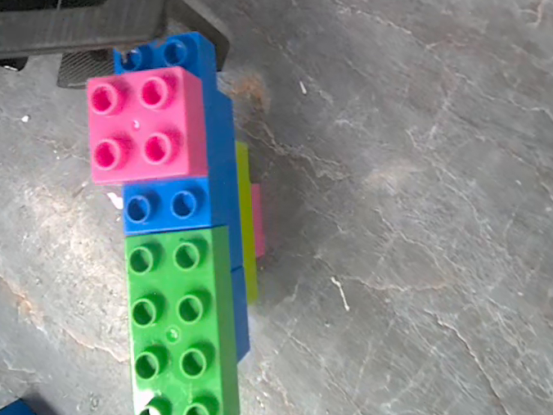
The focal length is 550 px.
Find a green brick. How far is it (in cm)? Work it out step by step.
Position in the image: (180, 263)
Edge pixels: (131, 336), (234, 331)
Span in the image = √((234 − 131)² + (336 − 331)²) = 103 px
Real span ≈ 3.4 cm
Depth = focal length × real span / span in the image = 550 × 3.4 / 103 = 18.2 cm
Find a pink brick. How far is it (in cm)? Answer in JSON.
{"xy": [147, 106], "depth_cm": 16.5}
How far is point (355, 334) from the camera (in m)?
0.25
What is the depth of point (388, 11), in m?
0.26
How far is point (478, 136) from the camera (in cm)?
25.1
